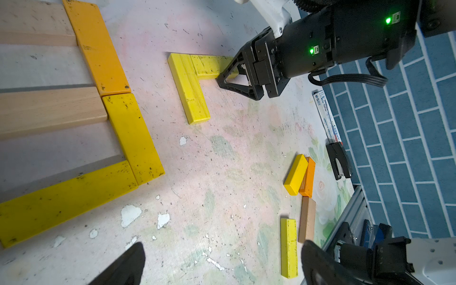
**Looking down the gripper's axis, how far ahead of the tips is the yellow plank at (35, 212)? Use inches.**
Around 1.1 inches to go.

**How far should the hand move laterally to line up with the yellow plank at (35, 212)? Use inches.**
From here, 5.6 inches to the left.

